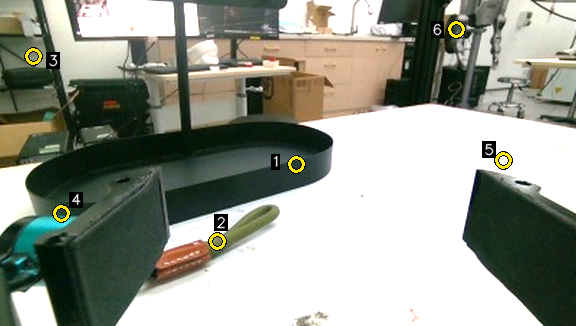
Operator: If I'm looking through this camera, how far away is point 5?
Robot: 406 millimetres.
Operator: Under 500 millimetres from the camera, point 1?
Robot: Yes.
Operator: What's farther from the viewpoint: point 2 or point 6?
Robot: Point 6.
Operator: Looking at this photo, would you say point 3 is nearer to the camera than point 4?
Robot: No.
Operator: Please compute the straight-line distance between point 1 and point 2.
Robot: 120 millimetres.
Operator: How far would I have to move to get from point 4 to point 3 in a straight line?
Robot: 2890 millimetres.
